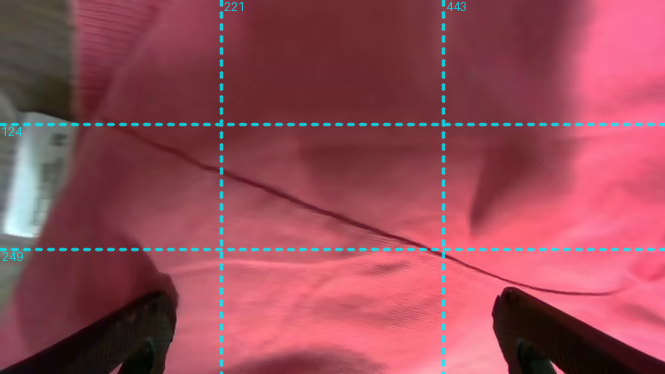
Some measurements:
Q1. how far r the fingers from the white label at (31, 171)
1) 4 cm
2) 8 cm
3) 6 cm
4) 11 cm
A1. 2

